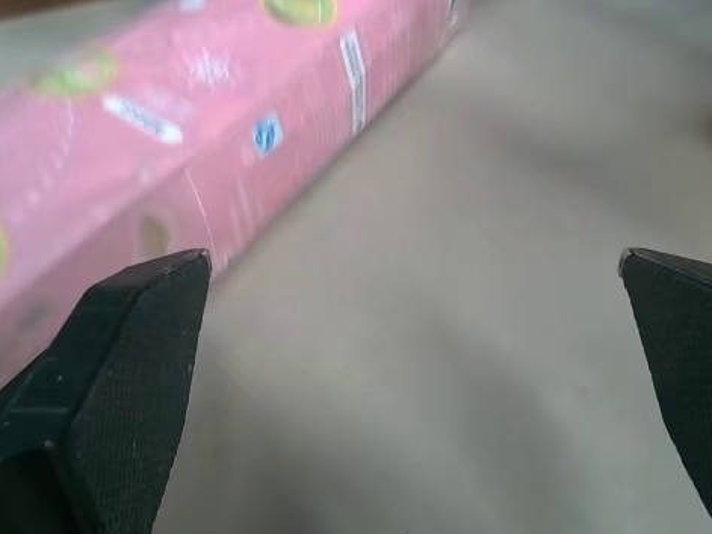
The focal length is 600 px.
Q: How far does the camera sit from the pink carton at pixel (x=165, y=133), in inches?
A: 5.4 in
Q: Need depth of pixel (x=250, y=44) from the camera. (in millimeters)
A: 163 mm
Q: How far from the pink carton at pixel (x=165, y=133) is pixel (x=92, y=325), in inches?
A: 3.1 in
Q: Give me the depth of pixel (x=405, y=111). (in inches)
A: 8.4 in
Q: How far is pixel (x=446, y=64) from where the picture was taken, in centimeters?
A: 23.5 cm
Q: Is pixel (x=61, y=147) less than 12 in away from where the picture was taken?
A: Yes
